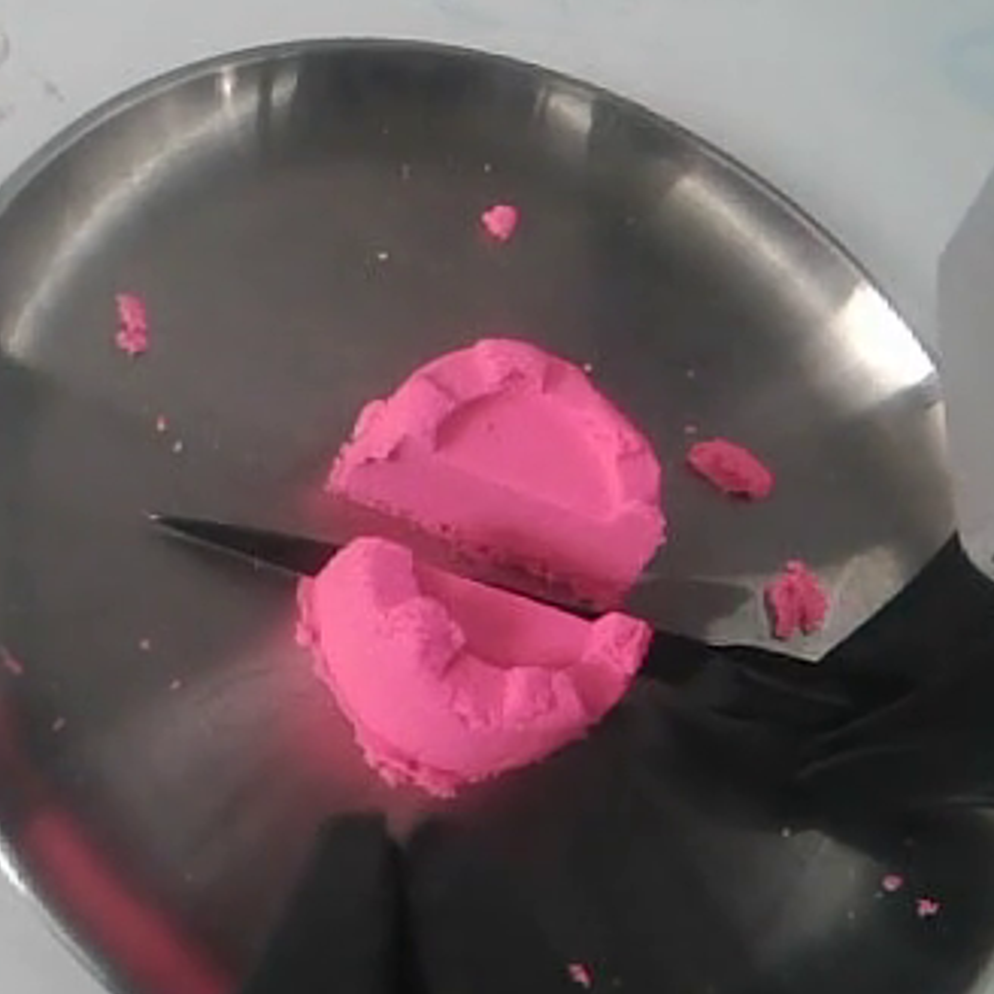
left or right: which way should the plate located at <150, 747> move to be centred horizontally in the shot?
Right.
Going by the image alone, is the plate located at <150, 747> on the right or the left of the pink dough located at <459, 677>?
Left.
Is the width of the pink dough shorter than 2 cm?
No.
